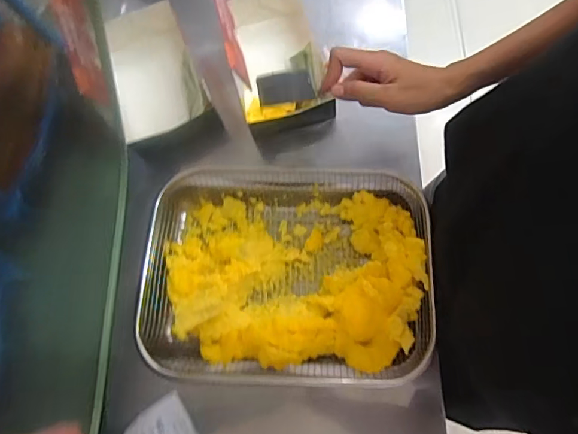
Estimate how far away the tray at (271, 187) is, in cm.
48.6
